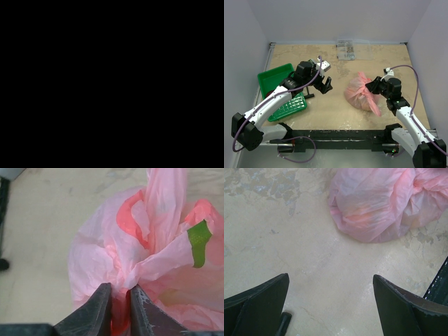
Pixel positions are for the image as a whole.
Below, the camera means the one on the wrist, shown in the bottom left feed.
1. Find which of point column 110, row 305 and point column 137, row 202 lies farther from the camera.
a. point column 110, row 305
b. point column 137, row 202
b.
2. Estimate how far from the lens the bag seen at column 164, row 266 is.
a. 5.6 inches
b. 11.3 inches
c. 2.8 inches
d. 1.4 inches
a.
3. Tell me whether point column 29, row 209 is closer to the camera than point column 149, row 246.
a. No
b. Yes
a.
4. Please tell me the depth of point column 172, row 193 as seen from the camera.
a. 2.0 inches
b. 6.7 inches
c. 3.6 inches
b.
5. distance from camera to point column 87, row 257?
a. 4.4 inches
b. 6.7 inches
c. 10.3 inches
b.
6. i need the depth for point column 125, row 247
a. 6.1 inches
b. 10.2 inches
a.
